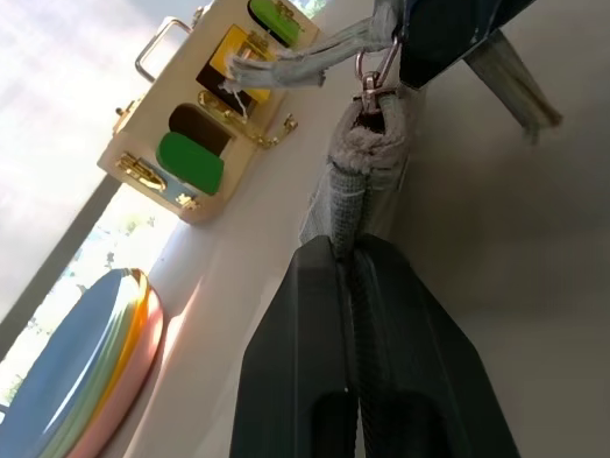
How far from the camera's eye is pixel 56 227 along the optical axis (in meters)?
0.735

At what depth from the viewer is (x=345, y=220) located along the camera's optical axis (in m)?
0.087

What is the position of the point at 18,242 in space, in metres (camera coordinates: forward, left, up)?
(0.707, 0.448, -0.022)

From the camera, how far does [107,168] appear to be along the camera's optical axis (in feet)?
1.724

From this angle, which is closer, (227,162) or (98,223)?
(227,162)

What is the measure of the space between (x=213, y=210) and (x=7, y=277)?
0.411 metres

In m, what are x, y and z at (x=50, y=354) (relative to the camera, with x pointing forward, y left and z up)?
(0.473, 0.263, -0.131)

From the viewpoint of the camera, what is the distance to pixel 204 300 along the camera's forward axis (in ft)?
1.220

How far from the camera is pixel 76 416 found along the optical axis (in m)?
0.336

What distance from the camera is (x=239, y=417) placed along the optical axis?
60 millimetres

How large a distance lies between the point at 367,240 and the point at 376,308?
0.021 m

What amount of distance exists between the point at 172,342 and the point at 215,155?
198mm

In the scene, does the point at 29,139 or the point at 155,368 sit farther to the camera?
the point at 29,139

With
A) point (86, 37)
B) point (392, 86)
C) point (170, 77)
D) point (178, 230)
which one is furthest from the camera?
point (86, 37)

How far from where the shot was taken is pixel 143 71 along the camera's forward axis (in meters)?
0.522

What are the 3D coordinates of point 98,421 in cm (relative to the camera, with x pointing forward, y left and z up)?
(34.4, 15.5, -14.4)

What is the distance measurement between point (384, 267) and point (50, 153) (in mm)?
803

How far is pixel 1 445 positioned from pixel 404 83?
454 millimetres

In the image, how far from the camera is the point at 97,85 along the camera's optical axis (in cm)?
79.1

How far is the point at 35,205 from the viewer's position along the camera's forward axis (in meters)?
0.724

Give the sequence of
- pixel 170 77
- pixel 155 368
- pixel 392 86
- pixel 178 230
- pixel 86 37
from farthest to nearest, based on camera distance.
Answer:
pixel 86 37 → pixel 178 230 → pixel 170 77 → pixel 155 368 → pixel 392 86

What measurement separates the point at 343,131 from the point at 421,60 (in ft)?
0.069

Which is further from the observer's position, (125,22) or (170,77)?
(125,22)
